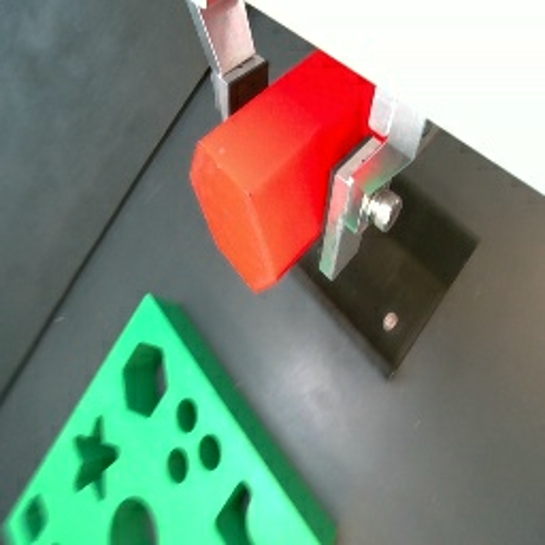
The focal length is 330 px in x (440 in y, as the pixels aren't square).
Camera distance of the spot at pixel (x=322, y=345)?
~308mm

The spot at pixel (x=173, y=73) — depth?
~392mm

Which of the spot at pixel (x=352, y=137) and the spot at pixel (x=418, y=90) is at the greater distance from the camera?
The spot at pixel (x=352, y=137)

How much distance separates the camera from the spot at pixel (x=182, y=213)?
~386mm

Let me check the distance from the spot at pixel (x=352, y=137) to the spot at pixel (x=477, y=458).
~233mm

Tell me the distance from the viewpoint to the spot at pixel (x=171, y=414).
~291mm

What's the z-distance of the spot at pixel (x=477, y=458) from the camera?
~254mm

